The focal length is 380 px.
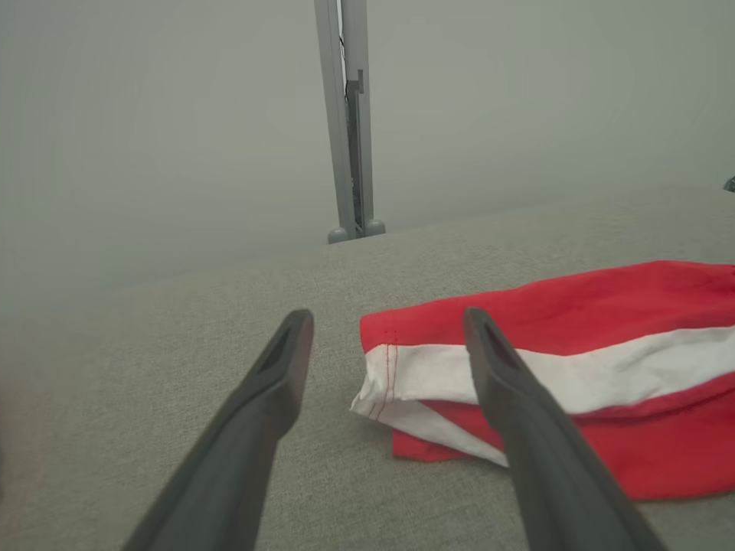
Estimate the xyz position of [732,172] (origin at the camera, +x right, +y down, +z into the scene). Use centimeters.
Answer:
(95.8, -27.4, 89.8)

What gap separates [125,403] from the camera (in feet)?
0.84

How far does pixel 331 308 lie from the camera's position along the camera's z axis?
323 millimetres

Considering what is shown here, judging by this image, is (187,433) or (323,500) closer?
(323,500)

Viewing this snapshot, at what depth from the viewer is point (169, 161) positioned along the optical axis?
1.934 ft

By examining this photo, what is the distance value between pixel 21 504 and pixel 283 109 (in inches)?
21.56

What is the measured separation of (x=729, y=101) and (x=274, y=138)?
987 mm

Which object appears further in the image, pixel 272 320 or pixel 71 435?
pixel 272 320

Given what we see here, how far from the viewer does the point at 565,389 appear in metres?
0.20

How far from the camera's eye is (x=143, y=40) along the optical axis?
0.50 metres

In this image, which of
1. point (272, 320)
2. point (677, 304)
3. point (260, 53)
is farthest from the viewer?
point (260, 53)

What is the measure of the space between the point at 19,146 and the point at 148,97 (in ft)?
0.62

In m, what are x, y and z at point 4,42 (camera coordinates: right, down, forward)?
(-0.444, -0.285, 0.466)

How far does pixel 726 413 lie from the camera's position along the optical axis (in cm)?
19.3

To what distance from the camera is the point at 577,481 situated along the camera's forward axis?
0.06 meters

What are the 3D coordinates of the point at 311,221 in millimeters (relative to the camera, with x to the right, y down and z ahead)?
(-101, -100, 706)

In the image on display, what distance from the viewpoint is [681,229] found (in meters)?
0.41

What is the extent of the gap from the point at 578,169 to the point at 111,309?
2.820ft

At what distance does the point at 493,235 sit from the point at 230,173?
43.2cm

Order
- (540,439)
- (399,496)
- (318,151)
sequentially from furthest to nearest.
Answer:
(318,151), (399,496), (540,439)

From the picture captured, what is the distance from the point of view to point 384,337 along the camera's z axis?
0.603 ft

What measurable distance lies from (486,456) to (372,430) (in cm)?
6.8
